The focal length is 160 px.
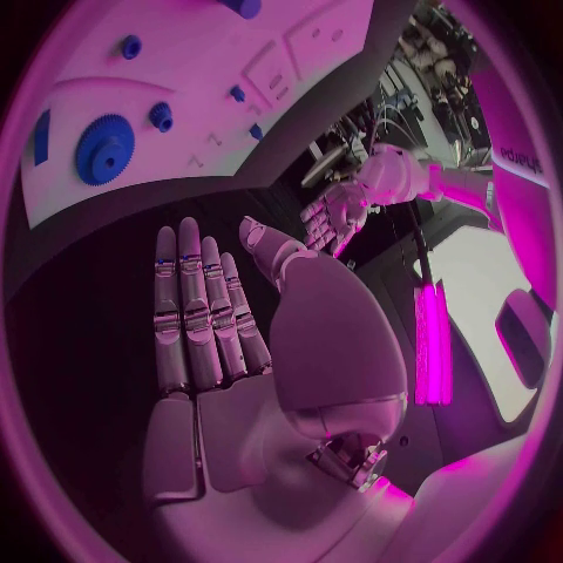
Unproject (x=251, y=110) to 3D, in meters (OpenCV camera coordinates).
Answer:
(-0.043, -0.230, 0.206)

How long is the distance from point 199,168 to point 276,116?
0.18 m

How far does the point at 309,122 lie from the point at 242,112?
0.30 meters

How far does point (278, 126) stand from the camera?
311 mm

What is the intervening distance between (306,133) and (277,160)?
0.432 feet

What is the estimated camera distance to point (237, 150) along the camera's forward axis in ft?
0.93

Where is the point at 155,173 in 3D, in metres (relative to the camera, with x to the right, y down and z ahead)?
(-0.170, -0.121, 0.162)

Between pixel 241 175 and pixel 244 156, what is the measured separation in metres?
0.09

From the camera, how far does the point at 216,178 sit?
1.070 ft

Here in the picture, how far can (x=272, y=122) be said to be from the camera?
10.80 inches

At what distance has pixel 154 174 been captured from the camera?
16.2 centimetres

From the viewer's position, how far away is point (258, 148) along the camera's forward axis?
1.144ft

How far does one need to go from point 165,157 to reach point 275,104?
206mm

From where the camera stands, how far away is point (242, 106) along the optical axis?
0.18 metres

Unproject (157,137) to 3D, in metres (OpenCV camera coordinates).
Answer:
(-0.139, -0.133, 0.123)

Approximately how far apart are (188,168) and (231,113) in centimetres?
10.0

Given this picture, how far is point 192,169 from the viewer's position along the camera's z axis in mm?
225

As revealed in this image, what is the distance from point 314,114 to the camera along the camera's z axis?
0.36 meters
